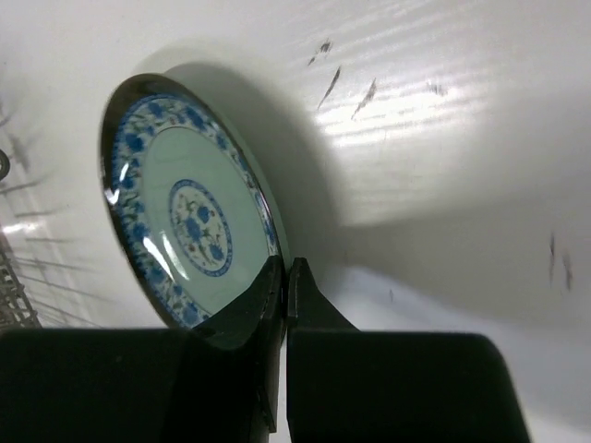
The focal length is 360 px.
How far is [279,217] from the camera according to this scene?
0.467ft

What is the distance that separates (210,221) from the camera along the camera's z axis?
18.4cm

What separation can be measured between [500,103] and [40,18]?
0.266m

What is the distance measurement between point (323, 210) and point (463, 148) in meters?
0.058

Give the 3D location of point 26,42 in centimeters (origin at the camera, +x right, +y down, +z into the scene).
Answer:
(-18.9, -12.0, 24.4)

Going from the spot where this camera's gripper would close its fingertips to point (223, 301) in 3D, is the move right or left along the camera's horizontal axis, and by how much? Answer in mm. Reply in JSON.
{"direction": "left", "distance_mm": 39}

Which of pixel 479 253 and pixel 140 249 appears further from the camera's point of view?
pixel 140 249

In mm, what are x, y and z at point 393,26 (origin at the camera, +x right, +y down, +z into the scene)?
(26, -57, 105)

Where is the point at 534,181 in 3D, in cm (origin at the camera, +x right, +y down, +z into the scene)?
(6.3, -1.0, 9.9)

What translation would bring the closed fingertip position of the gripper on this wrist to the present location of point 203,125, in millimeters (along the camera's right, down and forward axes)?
(-38, -60, 9)

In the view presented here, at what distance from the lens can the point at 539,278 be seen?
0.351 ft

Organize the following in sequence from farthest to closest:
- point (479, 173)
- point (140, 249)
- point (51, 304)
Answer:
point (51, 304) > point (140, 249) > point (479, 173)

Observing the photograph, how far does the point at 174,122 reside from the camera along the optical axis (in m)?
0.169

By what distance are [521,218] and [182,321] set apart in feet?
0.616

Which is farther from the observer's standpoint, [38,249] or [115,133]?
[38,249]

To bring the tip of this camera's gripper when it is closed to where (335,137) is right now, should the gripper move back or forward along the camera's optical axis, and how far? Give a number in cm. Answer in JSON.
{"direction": "back", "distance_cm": 1.9}

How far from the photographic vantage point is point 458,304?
12.6 centimetres

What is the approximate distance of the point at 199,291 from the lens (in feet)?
0.697

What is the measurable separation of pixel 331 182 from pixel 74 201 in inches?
10.04

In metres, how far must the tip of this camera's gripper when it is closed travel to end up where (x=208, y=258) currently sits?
0.067

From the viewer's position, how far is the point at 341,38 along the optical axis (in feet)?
0.381

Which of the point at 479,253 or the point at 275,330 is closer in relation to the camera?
the point at 275,330

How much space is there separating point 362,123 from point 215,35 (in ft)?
0.240

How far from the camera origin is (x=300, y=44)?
0.125m

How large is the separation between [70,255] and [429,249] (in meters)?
0.353

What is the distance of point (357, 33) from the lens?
0.369 feet

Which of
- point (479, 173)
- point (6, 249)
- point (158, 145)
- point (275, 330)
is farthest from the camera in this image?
point (6, 249)
